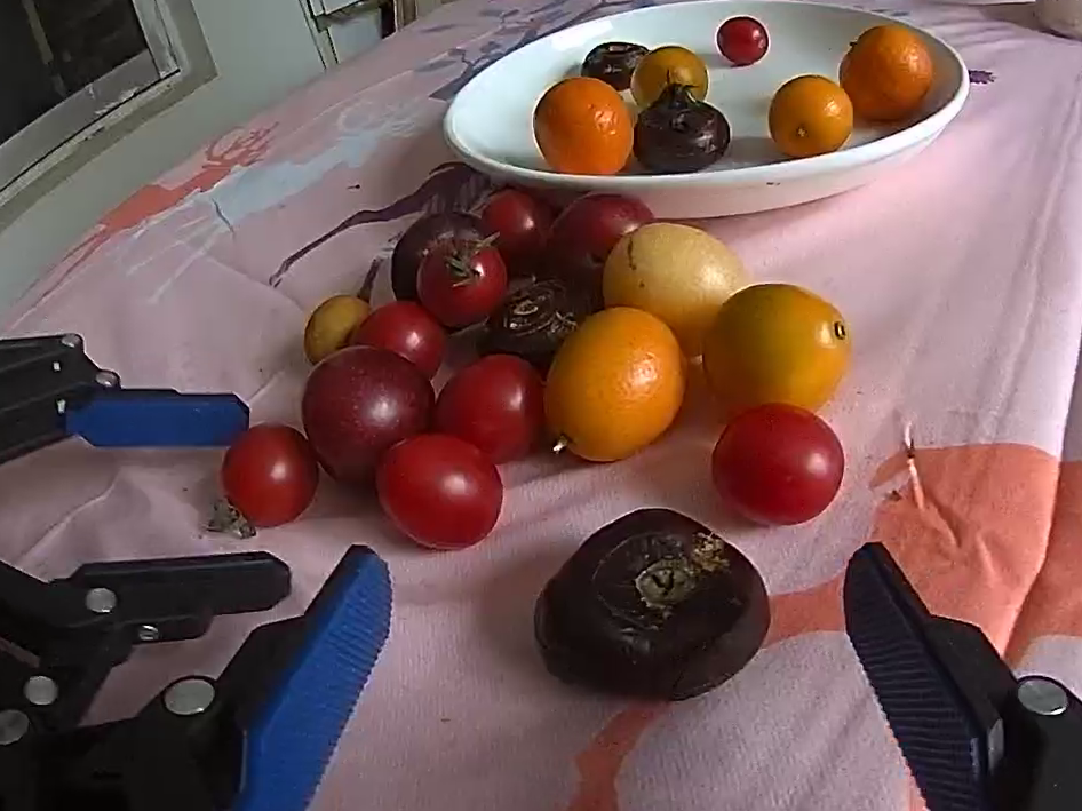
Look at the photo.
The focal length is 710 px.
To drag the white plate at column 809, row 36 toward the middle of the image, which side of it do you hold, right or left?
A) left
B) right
A)
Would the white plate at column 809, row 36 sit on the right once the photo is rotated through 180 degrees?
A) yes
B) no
B)
